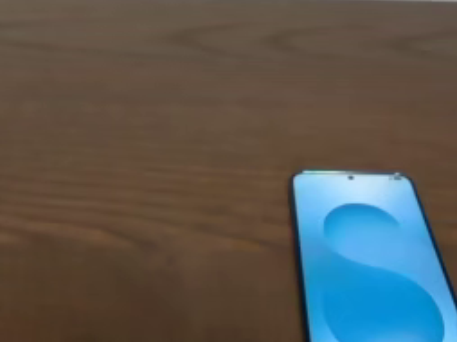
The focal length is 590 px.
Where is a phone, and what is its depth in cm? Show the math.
Location: (378, 303)
Opposite edges: (303, 299), (448, 284)
Size in pixels = sqrt((448 - 303)**2 + (299 - 284)**2) = 146 px
Actual size ~ 7.4 cm
Distance = focal length * actual size / size in pixels = 590 * 7.4 / 146 = 29.9 cm
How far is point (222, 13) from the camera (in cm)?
57.7
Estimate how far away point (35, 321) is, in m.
0.281
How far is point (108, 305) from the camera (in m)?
0.289
